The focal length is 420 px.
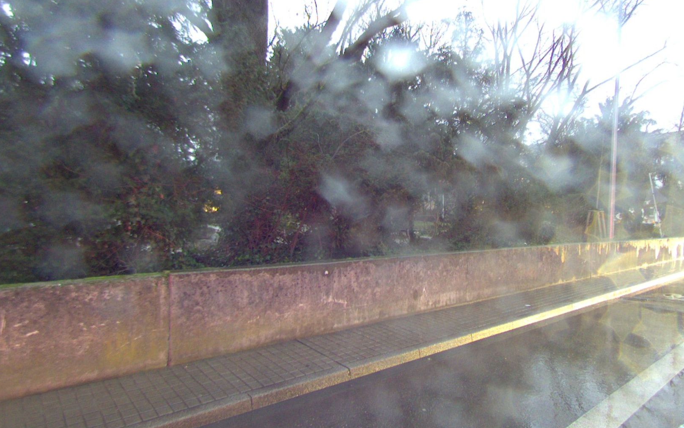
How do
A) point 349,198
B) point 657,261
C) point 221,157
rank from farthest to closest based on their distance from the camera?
point 657,261 → point 221,157 → point 349,198

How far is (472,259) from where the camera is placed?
22.2 ft

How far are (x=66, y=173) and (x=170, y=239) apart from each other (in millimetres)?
18717

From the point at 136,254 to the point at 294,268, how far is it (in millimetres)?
2168

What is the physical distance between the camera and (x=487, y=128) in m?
10.2

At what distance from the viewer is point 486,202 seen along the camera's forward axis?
31.0 feet

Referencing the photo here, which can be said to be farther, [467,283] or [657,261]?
[657,261]

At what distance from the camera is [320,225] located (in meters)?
7.22

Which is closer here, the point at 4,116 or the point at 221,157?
the point at 4,116

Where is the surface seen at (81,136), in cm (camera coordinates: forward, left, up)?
(511, 310, 88)

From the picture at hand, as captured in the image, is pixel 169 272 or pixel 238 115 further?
pixel 238 115

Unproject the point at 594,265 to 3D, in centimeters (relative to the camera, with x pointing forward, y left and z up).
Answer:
(999, -614, -121)

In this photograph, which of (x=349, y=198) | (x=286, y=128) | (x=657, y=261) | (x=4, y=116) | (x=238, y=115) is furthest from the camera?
(x=657, y=261)

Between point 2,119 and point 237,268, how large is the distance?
10.5 ft

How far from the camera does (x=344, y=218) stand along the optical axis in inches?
273

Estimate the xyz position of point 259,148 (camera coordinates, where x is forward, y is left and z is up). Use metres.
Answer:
(8.22, 1.58, 1.21)

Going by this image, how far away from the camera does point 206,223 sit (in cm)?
647

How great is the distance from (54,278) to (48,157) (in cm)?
134

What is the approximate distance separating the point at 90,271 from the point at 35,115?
6.79 ft

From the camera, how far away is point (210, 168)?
6449 mm

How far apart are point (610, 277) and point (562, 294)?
12.6 ft

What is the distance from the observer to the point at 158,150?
5.90 meters

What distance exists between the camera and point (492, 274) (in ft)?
23.6
